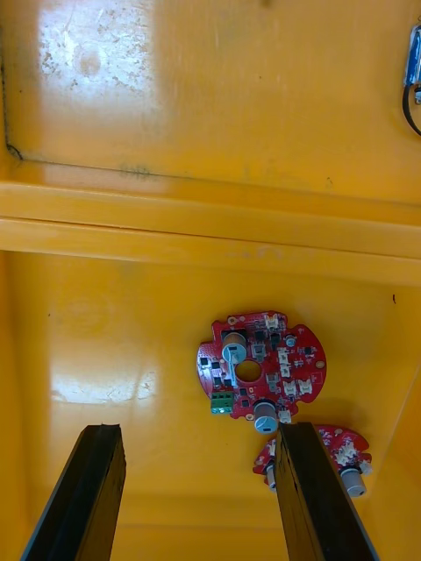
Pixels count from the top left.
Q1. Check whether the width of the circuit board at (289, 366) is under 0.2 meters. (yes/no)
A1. Yes.

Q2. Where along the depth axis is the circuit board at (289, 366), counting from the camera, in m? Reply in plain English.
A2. Looks like 0.242 meters.

